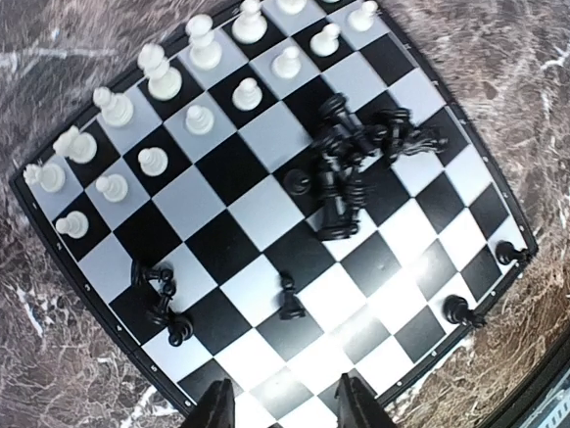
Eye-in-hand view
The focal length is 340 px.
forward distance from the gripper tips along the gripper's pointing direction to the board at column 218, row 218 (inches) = 4
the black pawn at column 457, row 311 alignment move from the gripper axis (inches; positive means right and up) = 5, -2
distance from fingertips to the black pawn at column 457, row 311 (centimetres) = 15
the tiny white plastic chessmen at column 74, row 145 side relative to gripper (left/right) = left
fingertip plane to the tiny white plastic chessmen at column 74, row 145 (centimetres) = 10
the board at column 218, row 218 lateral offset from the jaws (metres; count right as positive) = -0.04
